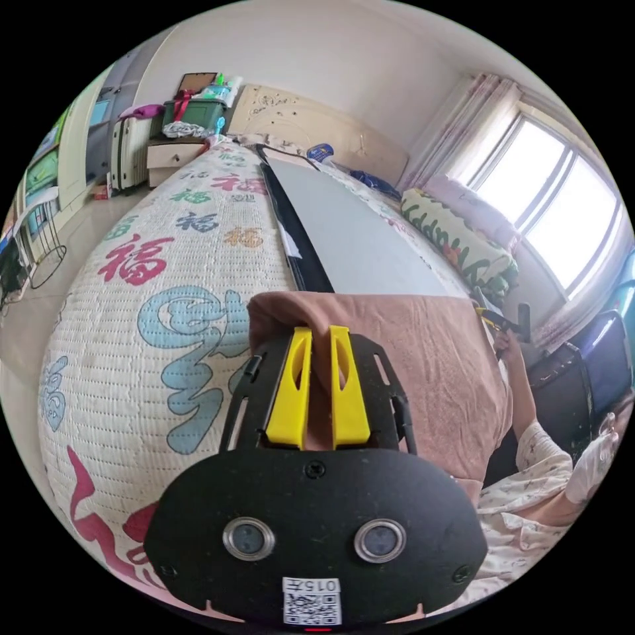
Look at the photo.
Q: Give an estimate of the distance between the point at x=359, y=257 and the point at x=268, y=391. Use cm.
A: Somewhere around 37.6cm.
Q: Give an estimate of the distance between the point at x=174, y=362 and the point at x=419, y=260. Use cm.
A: Somewhere around 71.6cm.
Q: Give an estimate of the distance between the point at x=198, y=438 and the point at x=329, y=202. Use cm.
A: Somewhere around 71.1cm.
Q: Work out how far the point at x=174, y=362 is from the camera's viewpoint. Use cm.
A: It's roughly 14.8cm from the lens.
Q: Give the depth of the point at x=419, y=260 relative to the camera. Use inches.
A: Its depth is about 23.2in.
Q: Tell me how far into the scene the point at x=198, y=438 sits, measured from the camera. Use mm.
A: It's about 123mm away.
